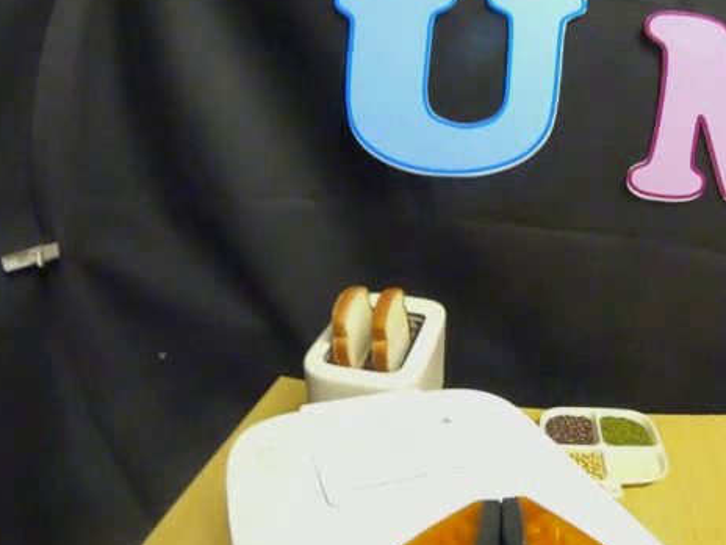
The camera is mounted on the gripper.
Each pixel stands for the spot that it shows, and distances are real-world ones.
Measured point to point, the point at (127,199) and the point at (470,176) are 54.5 cm apart.
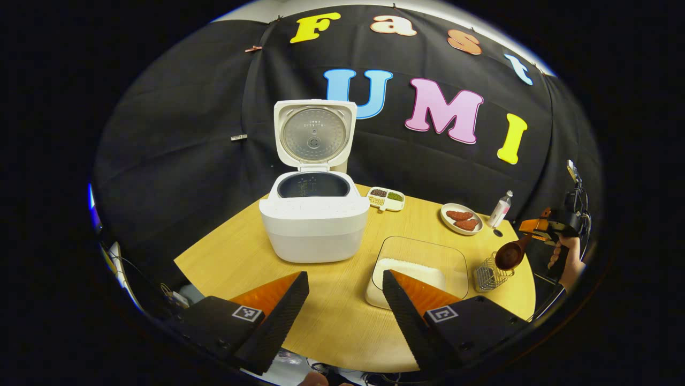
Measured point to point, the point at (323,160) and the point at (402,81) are 55.3 cm apart.
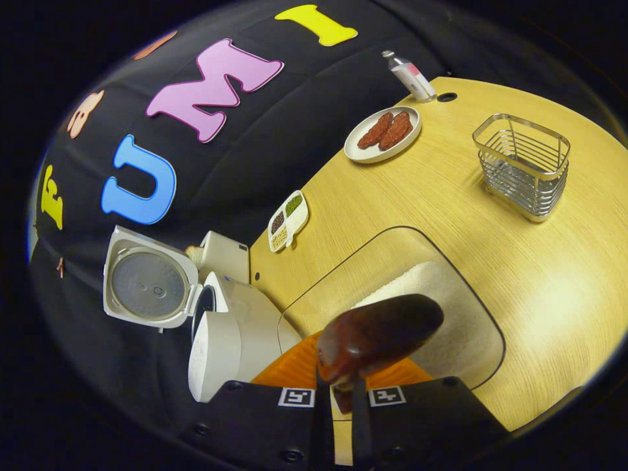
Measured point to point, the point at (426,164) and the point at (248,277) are 56.9 cm apart.
